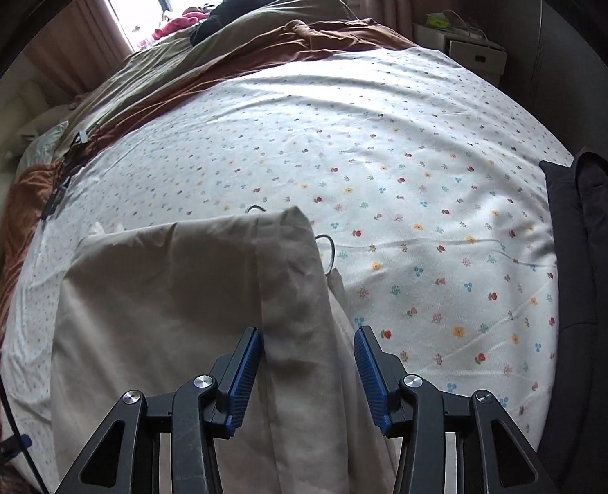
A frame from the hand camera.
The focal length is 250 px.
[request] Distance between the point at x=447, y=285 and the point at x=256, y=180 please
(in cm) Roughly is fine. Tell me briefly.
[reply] About 21 centimetres, straight-line.
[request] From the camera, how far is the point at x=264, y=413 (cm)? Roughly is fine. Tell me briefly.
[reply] Maybe 11 centimetres.
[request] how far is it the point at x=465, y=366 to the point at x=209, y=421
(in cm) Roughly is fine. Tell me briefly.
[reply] About 15 centimetres, straight-line.
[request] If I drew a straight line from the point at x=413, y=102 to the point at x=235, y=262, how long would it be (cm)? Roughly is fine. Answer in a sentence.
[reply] They're about 35 centimetres apart.
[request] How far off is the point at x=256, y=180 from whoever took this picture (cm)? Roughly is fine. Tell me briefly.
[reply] Around 27 centimetres.
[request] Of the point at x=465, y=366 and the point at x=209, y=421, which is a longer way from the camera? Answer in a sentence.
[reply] I think the point at x=465, y=366.
